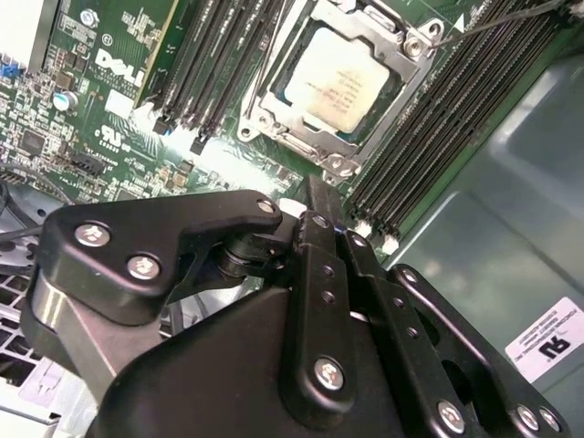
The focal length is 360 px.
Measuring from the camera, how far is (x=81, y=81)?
0.626ft

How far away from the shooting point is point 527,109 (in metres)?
0.19

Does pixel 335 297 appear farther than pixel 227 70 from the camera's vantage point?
No

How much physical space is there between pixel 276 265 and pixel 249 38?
0.408 feet

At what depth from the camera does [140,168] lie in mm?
213

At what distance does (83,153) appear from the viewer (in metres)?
0.21

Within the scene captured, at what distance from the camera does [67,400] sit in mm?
185

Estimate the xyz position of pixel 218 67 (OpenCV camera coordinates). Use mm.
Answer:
(-37, -78, 186)

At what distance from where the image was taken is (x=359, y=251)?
12.6 cm

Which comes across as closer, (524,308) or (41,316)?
(41,316)

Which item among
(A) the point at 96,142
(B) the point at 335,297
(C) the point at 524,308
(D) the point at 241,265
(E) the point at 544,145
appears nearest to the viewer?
(B) the point at 335,297

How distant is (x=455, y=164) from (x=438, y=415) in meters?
0.18

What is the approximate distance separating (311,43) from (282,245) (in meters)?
0.11

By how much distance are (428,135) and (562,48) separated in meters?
0.08

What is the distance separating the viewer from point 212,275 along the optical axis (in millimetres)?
106

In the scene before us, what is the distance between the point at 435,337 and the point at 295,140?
0.13 m

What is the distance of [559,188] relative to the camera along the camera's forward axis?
0.503ft

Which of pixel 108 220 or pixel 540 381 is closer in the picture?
pixel 108 220

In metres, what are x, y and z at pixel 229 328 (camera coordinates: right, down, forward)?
(-0.012, 0.022, 0.071)

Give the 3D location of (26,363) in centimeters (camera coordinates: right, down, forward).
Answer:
(-14.8, 8.2, 20.0)

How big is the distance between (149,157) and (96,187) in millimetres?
40

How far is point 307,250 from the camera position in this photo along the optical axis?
0.10 m

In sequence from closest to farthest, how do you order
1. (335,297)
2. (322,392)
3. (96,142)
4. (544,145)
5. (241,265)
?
(322,392) → (335,297) → (241,265) → (544,145) → (96,142)
